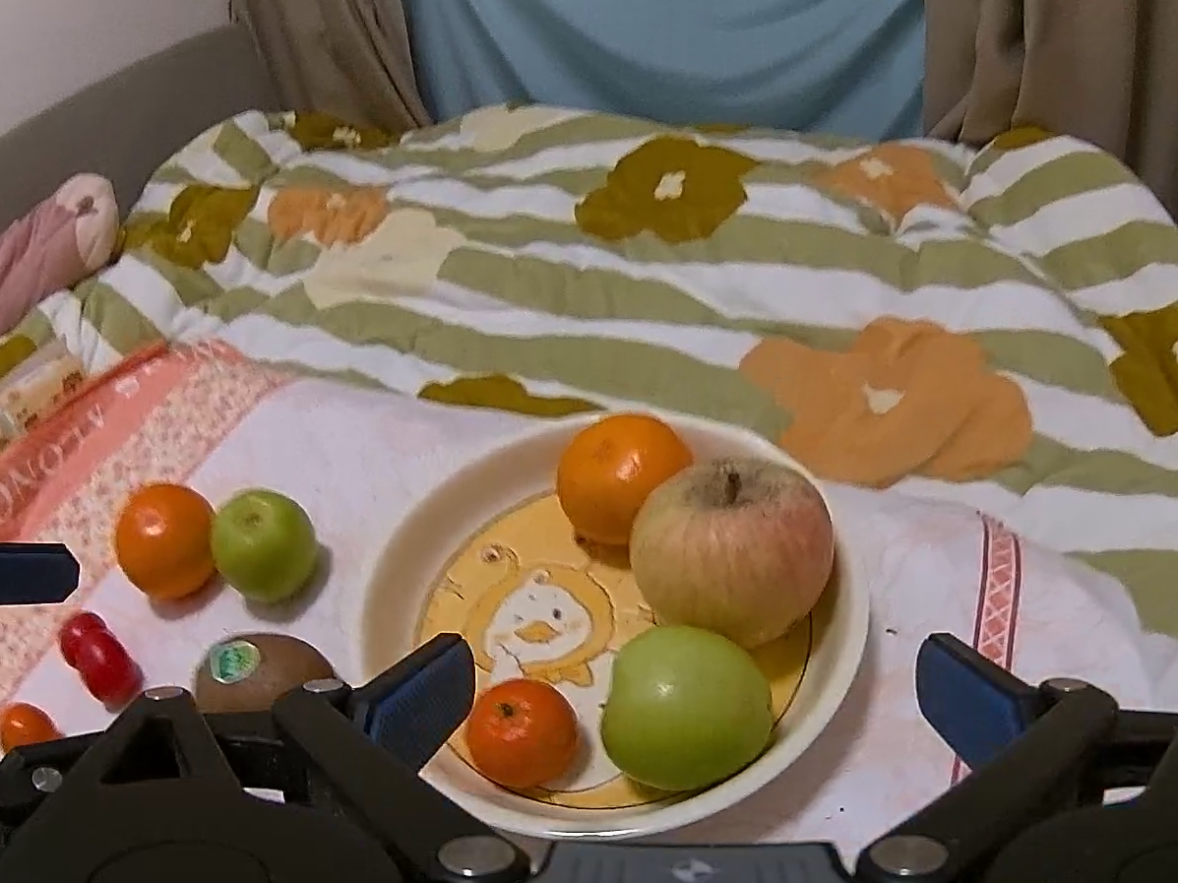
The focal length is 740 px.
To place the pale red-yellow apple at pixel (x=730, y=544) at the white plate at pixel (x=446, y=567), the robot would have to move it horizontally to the left in the image.
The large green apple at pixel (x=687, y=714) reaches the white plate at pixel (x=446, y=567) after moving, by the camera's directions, 0.108 metres left, 0.030 metres up and 0.102 metres forward.
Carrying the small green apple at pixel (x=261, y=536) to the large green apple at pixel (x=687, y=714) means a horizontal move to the right in the frame.
